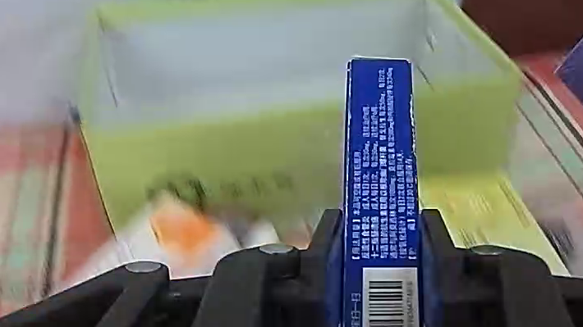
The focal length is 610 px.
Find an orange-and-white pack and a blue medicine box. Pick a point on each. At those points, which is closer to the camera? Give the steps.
Orange-and-white pack: at (181, 229), depth: about 31.2 cm
Blue medicine box: at (381, 176), depth: about 14.5 cm
Compare the depths: 14.5 < 31.2
Answer: blue medicine box
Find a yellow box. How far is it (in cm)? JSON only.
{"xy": [489, 209], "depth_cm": 33.5}
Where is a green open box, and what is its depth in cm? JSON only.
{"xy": [300, 61], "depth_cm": 51.1}
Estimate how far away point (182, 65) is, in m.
0.473
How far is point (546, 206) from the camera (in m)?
0.425
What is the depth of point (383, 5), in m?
0.514
